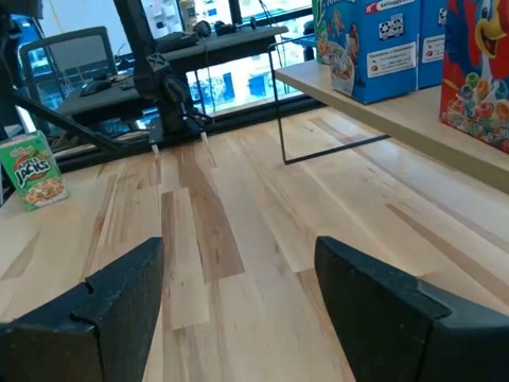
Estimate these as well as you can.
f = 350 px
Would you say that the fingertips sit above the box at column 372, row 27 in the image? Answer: no
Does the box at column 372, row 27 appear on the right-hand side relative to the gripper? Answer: yes
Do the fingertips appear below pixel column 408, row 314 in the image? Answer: no
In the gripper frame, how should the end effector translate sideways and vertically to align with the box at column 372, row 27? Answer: right by 10.5 cm; up by 8.0 cm
